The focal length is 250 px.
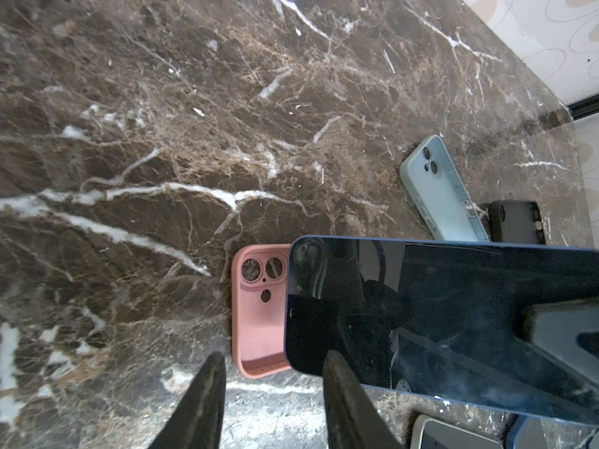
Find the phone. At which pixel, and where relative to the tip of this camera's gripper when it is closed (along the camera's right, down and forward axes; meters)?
(442,311), offset (0.078, -0.012, 0.035)

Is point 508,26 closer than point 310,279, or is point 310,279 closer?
point 310,279

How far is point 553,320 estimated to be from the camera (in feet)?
0.389

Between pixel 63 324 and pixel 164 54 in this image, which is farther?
pixel 164 54

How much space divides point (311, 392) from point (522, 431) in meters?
0.291

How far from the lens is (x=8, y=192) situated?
0.338 feet

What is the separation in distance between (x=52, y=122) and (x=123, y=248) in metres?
0.069

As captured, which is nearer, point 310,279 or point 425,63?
point 310,279

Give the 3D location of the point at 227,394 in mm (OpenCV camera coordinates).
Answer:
(-44, 95, 146)

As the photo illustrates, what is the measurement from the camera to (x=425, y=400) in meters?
0.243

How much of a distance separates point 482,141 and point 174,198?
1.355ft

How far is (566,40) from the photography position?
53.2 cm

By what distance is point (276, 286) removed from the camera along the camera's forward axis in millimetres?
172

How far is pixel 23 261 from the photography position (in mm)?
103

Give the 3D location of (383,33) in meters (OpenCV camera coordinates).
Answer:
(0.090, -0.194, 0.285)

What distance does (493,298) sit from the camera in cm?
12.7

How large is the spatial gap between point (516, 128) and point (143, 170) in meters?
0.557

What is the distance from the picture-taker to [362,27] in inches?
10.48
